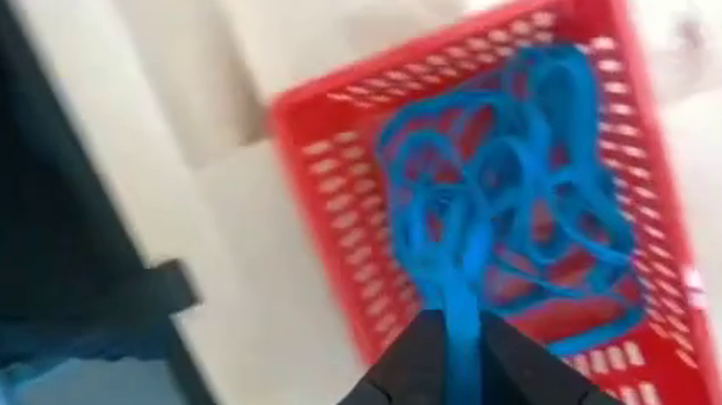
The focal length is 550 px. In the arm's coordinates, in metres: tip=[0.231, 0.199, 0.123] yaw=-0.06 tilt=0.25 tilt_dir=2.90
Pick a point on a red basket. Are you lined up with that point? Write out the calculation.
Red basket: at (503, 201)
Where the gripper would land: (507, 206)
Gap right in the image ≈ -0.002 m
Gap up in the image ≈ 0.001 m
Image right, in the arm's axes = (cos(yaw), sin(yaw)) = (cos(-0.06), sin(-0.06)) = (0.998, -0.060)
Image up, in the arm's axes = (-sin(yaw), cos(yaw)) = (0.060, 0.998)
Move = gap right · image right + gap up · image up = -0.002 · (0.998, -0.060) + 0.001 · (0.060, 0.998) = (-0.002, 0.001) m
New position = tip + move = (0.231, 0.199) + (-0.002, 0.001) = (0.229, 0.200) m
Length of the move = √((-0.002)² + 0.001²) = 0.002 m
Lined up (within 0.02 m)? 0.002 < 0.02, so yes
